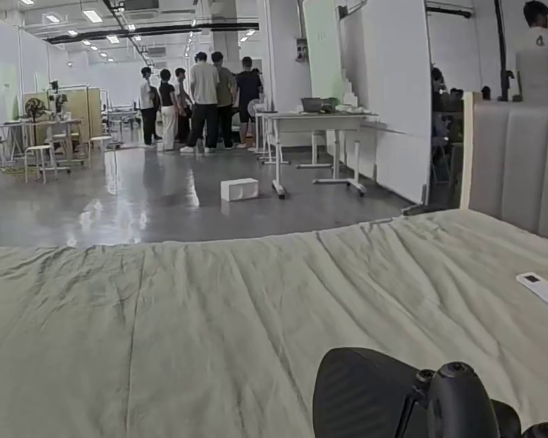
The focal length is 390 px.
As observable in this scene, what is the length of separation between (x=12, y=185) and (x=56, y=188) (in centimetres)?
71.7

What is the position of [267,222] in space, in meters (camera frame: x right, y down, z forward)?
(-0.044, 0.028, 2.924)

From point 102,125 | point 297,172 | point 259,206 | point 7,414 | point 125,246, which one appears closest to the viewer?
point 7,414

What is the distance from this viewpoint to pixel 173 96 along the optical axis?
6.67 m

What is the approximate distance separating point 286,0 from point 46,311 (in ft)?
20.62

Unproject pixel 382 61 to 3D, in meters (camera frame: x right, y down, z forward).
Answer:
(1.071, -1.360, 3.374)

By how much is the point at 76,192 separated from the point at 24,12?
548.2 cm

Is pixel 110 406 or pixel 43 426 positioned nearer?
pixel 43 426

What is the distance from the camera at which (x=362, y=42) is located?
3707 millimetres

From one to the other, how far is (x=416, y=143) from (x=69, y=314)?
2908 mm

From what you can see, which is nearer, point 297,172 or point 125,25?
point 297,172

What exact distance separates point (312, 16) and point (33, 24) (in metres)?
5.97

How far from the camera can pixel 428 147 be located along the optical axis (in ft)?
9.34

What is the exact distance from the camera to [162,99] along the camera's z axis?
265.83 inches

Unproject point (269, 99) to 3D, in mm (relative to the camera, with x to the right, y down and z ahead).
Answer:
(-19, -1944, 6277)

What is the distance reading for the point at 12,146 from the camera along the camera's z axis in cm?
510.8

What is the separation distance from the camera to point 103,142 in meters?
6.41

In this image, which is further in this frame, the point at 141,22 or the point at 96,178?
the point at 141,22

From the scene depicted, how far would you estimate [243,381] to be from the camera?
512 millimetres

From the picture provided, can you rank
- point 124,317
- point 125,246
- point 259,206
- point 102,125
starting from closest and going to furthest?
point 124,317, point 125,246, point 259,206, point 102,125

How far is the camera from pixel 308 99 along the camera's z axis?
13.020 ft

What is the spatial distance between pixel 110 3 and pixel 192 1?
1.73 m

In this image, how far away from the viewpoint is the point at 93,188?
4.03 m
